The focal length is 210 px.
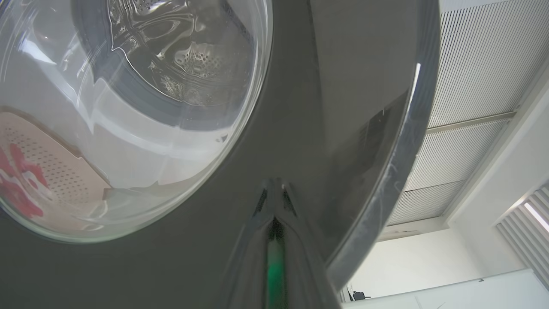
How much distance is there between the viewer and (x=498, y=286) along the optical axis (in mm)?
1168

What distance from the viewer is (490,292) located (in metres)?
1.158

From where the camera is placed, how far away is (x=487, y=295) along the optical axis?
3.762 ft
